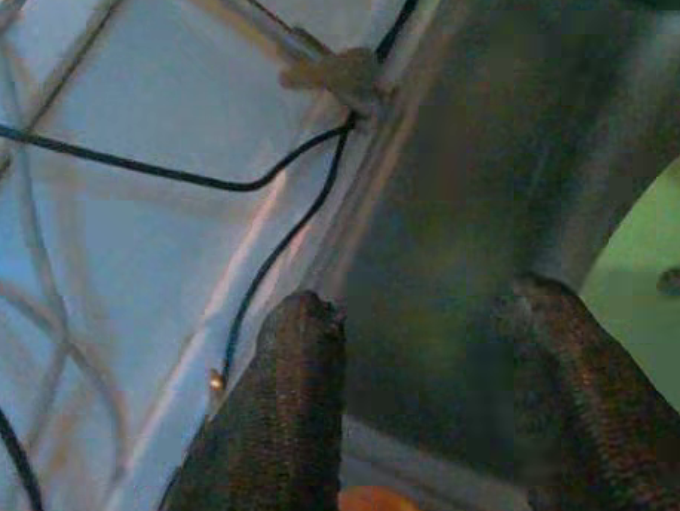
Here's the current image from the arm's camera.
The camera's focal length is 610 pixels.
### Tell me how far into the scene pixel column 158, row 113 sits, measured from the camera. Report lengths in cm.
44.2 centimeters

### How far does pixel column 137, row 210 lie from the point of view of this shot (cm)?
43.2 centimeters

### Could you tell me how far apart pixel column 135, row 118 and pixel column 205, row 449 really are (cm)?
40.5 centimeters

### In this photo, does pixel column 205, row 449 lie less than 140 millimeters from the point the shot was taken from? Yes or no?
Yes

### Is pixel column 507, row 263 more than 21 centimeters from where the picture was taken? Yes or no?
Yes

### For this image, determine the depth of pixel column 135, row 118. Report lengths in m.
0.435 meters

